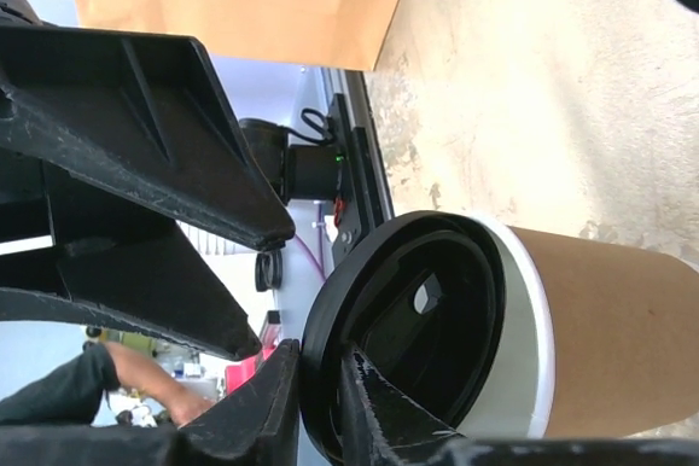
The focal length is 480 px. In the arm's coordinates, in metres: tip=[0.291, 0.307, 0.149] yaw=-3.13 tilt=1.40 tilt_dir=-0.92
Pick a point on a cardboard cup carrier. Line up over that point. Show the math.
Cardboard cup carrier: pixel (599, 360)
Going straight down, the gripper lands at: (506, 342)
Gap right in the picture ≈ 0.034 m
Gap up in the picture ≈ -0.002 m
Picture right, in the arm's axes = (cos(yaw), sin(yaw)) = (cos(-3.13), sin(-3.13)) = (-1.000, -0.012)
Picture up, in the arm's axes = (-sin(yaw), cos(yaw)) = (0.012, -1.000)
Move = gap right × picture right + gap up × picture up = 0.034 × (-1.000, -0.012) + (-0.002) × (0.012, -1.000) = (-0.034, 0.002) m
Goal = tip + move = (0.291, 0.307) + (-0.034, 0.002) = (0.257, 0.309) m
Length of the move = √((-0.034)² + 0.002²) = 0.034 m
Lined up before the move (within 0.02 m)? 0.034 ≥ 0.02, so no
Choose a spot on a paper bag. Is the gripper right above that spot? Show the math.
Paper bag: pixel (328, 29)
Going straight down, the gripper lands at: (506, 342)
Gap right in the picture ≈ -0.261 m
Gap up in the picture ≈ 0.266 m
Picture right, in the arm's axes = (cos(yaw), sin(yaw)) = (cos(-3.13), sin(-3.13)) = (-1.000, -0.012)
Picture up, in the arm's axes = (-sin(yaw), cos(yaw)) = (0.012, -1.000)
Move = gap right × picture right + gap up × picture up = -0.261 × (-1.000, -0.012) + 0.266 × (0.012, -1.000) = (0.264, -0.263) m
Goal = tip + move = (0.291, 0.307) + (0.264, -0.263) = (0.555, 0.044) m
Length of the move = √(0.264² + (-0.263)²) = 0.373 m
Lined up (within 0.02 m)? 0.373 ≥ 0.02, so no
